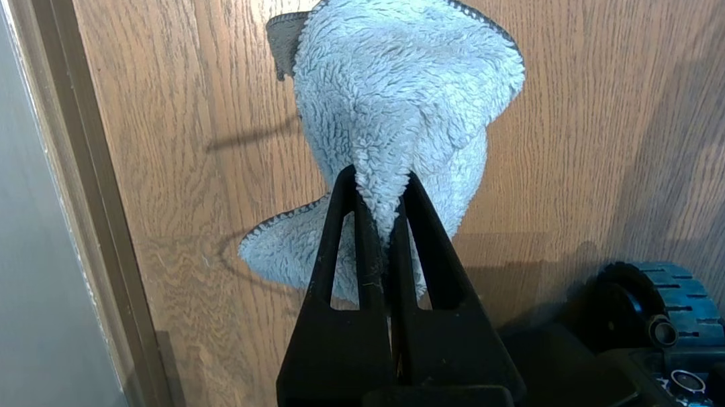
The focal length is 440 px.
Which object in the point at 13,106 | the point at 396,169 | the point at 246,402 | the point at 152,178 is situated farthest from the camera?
the point at 246,402

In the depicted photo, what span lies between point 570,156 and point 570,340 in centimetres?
20.4

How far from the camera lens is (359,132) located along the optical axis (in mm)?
115

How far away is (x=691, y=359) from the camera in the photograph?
0.379 m

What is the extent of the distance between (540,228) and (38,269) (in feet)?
1.709

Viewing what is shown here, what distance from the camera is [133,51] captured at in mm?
417

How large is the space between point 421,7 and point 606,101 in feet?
1.304

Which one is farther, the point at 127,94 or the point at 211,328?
the point at 211,328

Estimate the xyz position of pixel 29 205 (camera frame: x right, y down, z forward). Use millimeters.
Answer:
(-288, 2, 361)

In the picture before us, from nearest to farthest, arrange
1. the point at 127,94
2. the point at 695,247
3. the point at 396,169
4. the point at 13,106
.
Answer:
the point at 396,169
the point at 13,106
the point at 127,94
the point at 695,247

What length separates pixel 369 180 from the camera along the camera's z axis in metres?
0.110

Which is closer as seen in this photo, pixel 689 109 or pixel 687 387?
pixel 687 387

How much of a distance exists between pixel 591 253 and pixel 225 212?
439 millimetres

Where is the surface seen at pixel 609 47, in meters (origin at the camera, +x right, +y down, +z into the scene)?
(0.242, -0.153, 0.442)

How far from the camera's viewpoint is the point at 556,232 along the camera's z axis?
53.0 cm

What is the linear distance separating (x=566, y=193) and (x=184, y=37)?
441 millimetres

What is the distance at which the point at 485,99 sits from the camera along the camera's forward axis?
5.10 inches

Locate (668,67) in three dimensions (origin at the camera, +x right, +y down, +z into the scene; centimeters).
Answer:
(30.6, -13.7, 45.3)

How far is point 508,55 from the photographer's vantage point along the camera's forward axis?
0.457 feet

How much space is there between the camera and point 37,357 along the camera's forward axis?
37.6 cm

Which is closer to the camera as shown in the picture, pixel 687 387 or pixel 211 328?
pixel 687 387

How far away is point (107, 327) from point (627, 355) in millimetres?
516

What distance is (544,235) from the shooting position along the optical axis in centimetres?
53.1
